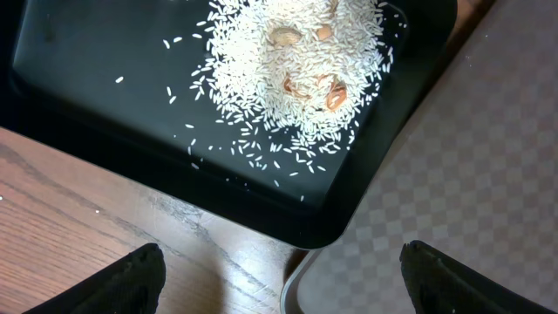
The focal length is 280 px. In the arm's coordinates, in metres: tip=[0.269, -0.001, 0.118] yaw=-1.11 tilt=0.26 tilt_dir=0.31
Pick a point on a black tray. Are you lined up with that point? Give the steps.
Black tray: pixel (117, 132)
Spot straight below the gripper: (273, 169)
Gap right in the picture: about -0.115 m
Gap up in the picture: about 0.028 m
Picture right, in the arm's axes = (cos(yaw), sin(yaw)) = (cos(-1.11), sin(-1.11)) = (0.445, -0.896)
Picture up, in the arm's axes = (-sin(yaw), cos(yaw)) = (0.896, 0.445)
Move = gap right * picture right + gap up * picture up = -0.115 * (0.445, -0.896) + 0.028 * (0.896, 0.445) = (-0.026, 0.116) m
Goal = tip + move = (0.269, -0.001) + (-0.026, 0.116) = (0.243, 0.115) m
Length of the move = sqrt((-0.026)^2 + 0.116^2) = 0.119 m
Lined up (within 0.02 m)? 0.119 >= 0.02, so no
